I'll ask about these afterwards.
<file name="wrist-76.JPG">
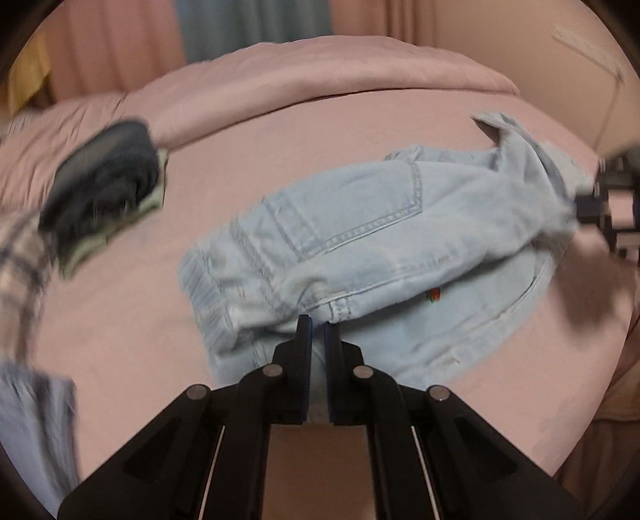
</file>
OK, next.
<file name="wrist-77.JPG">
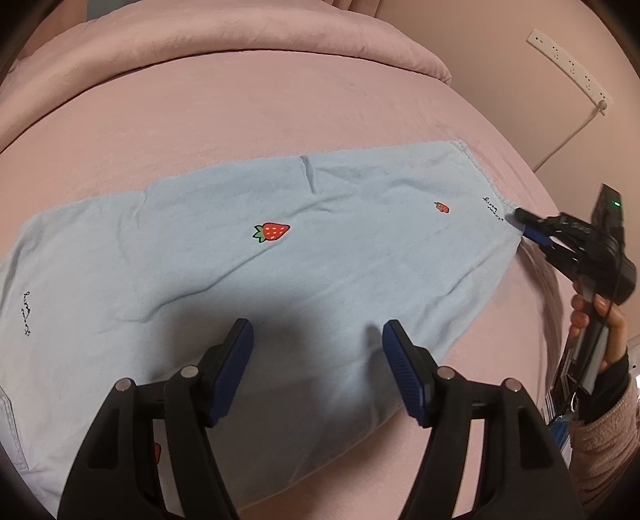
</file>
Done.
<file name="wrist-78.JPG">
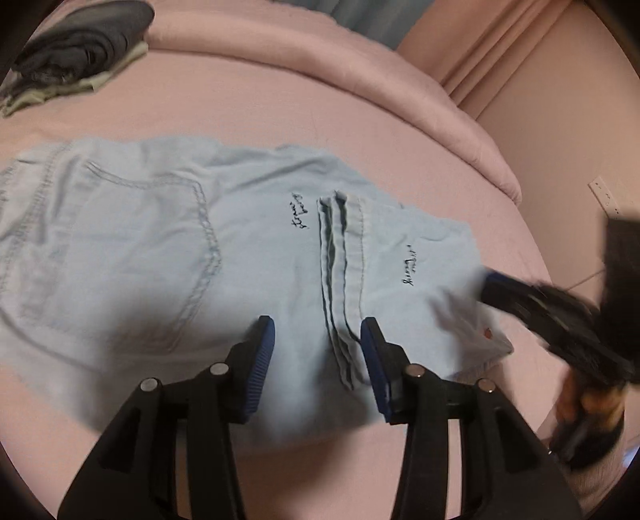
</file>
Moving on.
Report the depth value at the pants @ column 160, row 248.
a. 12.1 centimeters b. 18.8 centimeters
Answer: a
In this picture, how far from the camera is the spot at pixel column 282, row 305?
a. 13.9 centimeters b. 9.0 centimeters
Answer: a
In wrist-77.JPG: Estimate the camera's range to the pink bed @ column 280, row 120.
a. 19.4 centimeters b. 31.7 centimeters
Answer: a
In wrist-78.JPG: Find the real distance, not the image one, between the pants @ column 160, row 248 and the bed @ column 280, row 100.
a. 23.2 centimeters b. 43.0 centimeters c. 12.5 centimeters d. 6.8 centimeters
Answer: a
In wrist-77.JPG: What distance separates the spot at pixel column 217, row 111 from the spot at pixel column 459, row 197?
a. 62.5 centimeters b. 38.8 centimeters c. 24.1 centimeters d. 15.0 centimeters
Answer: c
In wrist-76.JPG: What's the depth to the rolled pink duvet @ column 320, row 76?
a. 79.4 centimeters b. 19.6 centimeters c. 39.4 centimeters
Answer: c
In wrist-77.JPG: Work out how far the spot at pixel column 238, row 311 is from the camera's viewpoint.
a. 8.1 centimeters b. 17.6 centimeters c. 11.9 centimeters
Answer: c
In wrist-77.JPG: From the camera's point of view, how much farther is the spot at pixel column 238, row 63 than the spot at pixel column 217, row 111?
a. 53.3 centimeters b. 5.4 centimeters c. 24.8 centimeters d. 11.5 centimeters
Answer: b
